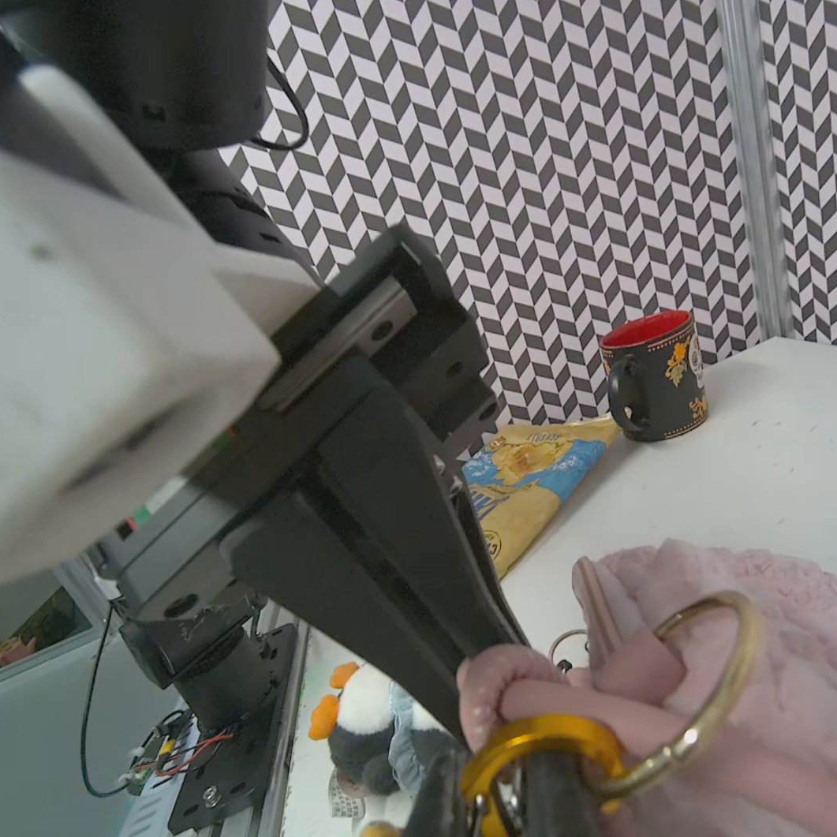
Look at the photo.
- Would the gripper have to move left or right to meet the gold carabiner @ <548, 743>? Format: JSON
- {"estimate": "right"}
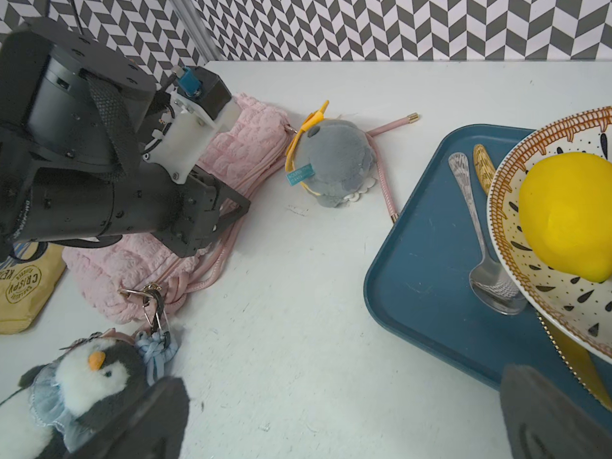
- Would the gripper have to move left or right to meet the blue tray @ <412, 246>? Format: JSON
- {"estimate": "right"}
